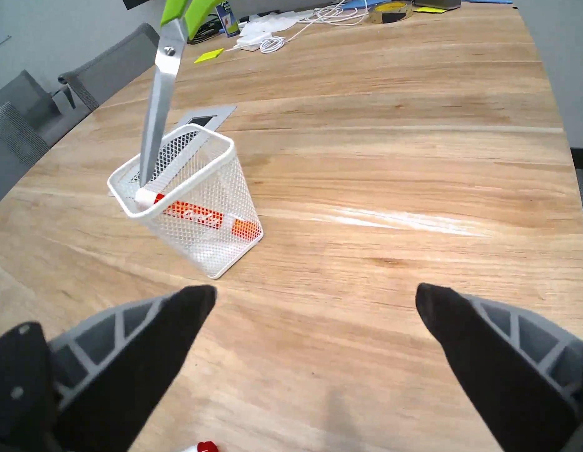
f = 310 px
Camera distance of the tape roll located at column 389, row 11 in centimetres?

65.8 centimetres

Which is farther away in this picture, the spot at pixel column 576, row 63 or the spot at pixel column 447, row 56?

the spot at pixel column 576, row 63

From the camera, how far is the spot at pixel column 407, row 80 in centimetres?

44.8 centimetres

